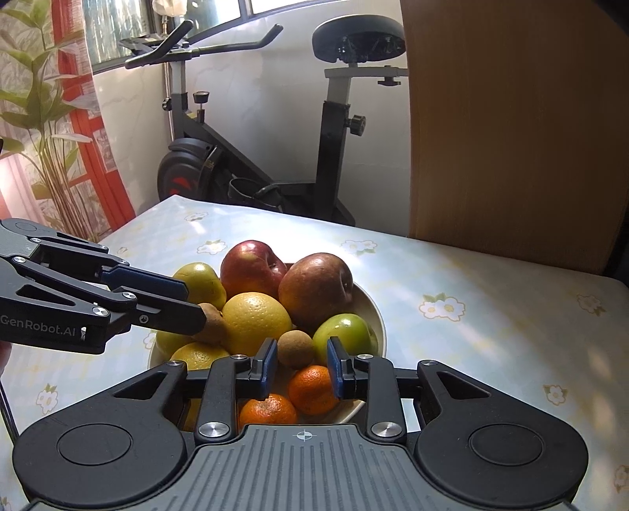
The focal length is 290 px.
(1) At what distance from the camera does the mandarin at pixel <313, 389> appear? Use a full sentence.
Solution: In this image, the depth of the mandarin at pixel <313, 389> is roughly 17.8cm.
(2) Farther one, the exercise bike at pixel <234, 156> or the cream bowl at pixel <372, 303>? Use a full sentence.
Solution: Of the exercise bike at pixel <234, 156> and the cream bowl at pixel <372, 303>, the one with the larger depth is the exercise bike.
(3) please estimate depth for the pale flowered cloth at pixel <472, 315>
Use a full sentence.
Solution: Measured from the camera, the pale flowered cloth at pixel <472, 315> is 24.2cm away.
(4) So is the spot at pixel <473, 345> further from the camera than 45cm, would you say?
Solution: No
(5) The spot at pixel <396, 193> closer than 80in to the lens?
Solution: Yes
